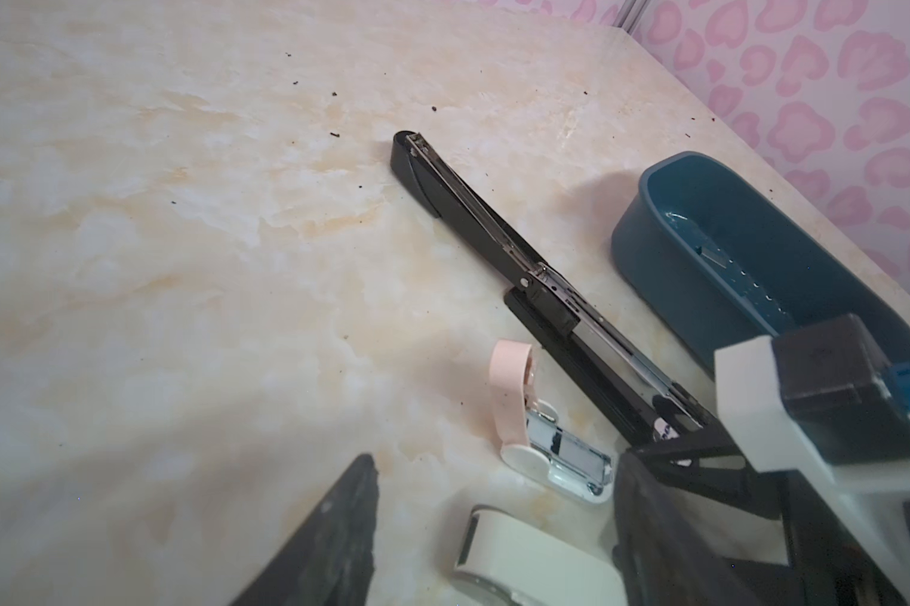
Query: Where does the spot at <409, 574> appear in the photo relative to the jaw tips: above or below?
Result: below
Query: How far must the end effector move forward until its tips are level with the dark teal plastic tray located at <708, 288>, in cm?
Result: 17.1 cm
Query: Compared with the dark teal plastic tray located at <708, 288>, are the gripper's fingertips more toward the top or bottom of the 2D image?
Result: bottom
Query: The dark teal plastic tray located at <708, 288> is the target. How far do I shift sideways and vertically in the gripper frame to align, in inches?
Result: right: 6.0 in, then down: 2.4 in
